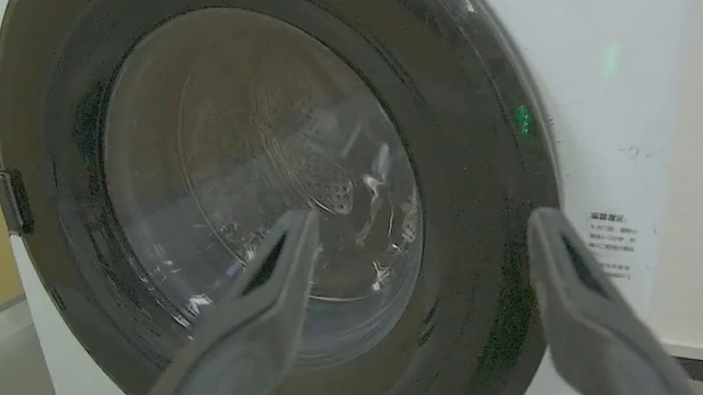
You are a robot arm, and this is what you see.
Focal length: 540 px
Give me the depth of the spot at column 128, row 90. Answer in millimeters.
About 476 millimeters
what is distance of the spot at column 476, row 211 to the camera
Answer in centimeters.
About 33.3 centimeters
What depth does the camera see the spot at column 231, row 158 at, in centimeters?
About 49.2 centimeters
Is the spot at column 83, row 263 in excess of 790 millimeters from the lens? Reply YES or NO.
NO
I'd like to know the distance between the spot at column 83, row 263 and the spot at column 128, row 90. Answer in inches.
About 6.7 inches
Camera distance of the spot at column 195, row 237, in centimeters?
About 54.6 centimeters
